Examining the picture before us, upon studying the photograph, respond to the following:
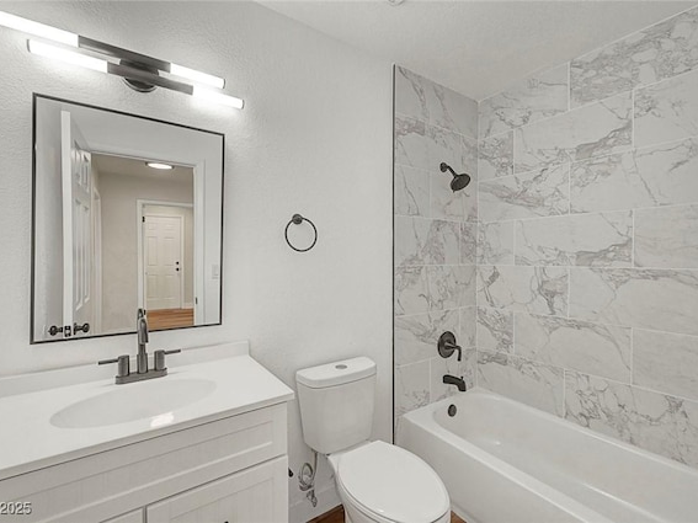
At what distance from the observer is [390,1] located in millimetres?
1540

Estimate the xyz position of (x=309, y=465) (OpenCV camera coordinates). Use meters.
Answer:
(-0.20, 1.03, 1.73)

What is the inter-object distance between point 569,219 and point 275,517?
2059 mm

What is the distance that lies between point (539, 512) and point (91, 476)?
1579mm

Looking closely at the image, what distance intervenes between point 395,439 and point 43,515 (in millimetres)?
1681

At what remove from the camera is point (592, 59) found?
1876 mm

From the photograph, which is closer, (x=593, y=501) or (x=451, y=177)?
(x=593, y=501)

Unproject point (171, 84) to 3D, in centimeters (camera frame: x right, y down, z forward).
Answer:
(-68, -68, 133)

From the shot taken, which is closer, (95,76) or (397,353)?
(95,76)

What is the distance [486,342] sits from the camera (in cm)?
243

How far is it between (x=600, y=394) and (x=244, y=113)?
233 centimetres

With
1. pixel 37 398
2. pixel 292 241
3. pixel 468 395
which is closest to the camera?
pixel 37 398

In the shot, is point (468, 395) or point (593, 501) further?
point (468, 395)

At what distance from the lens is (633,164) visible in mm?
1722

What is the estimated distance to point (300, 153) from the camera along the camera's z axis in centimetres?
172

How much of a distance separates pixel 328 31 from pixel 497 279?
1842 millimetres

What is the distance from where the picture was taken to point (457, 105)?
2362mm

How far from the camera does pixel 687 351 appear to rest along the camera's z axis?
1.55m

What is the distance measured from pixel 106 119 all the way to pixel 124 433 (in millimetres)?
1089

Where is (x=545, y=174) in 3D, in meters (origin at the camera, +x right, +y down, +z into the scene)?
(1.22, -0.54, 2.09)

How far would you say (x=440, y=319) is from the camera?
2271 mm

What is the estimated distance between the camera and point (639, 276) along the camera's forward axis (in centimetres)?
170

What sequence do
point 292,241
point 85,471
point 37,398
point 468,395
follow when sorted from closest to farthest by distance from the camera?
point 85,471 → point 37,398 → point 292,241 → point 468,395
